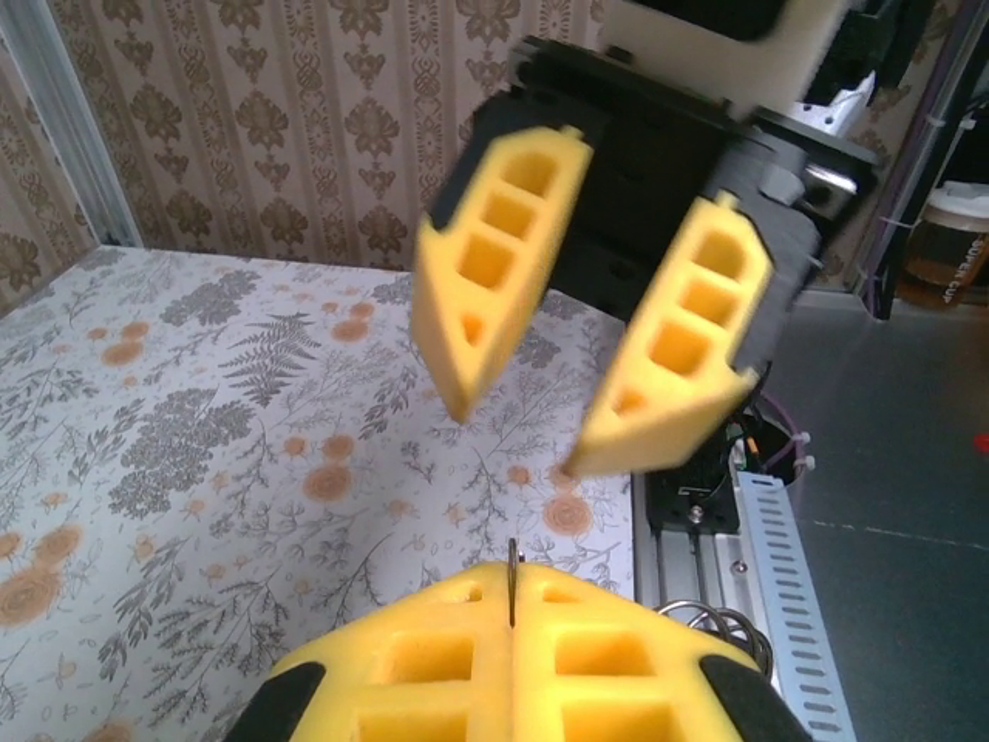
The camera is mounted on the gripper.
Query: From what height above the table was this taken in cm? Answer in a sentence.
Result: The camera is at 40.3 centimeters.
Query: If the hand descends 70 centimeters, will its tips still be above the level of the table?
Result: Nope
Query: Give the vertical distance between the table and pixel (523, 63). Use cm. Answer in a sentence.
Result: It's 36.6 centimeters up.
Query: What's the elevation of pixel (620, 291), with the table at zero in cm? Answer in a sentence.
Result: Its height is 30.6 centimeters.
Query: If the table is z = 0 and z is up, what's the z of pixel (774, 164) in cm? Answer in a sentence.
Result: It's 35.4 centimeters up.
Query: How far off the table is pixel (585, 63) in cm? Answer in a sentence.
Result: Its height is 36.7 centimeters.
